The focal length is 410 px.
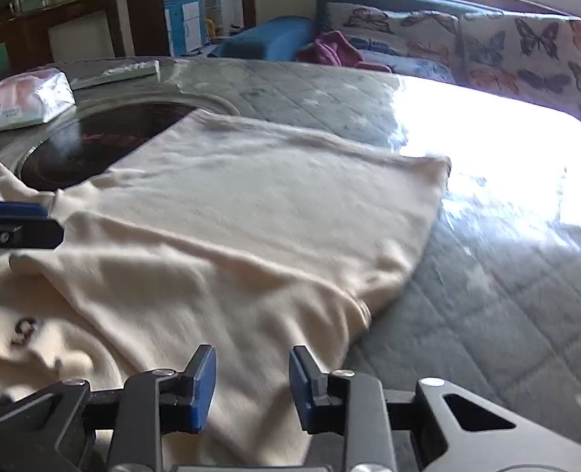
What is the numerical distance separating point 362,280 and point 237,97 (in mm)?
368

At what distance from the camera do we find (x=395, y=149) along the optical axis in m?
0.40

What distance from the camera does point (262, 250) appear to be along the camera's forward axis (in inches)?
10.48

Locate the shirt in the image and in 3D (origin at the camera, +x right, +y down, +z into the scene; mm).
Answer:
(229, 228), at (-42, -5, 284)

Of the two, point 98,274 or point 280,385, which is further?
point 98,274

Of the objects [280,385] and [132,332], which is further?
[132,332]

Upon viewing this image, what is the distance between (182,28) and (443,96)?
305.9 cm

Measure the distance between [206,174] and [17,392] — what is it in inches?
9.10

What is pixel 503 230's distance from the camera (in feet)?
0.97

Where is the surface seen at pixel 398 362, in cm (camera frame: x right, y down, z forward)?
(5.9, 6.7, 20.7)

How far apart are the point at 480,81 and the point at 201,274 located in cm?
178.5

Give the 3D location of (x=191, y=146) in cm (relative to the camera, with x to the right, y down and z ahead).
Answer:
(-9.9, -9.1, 39.9)

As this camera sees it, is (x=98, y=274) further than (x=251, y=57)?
No

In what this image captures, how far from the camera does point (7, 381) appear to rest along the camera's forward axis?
0.573 ft

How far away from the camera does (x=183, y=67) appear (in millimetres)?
657

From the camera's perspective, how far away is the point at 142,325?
214mm

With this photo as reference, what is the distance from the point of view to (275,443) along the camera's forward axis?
0.528 ft

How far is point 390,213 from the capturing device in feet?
0.98
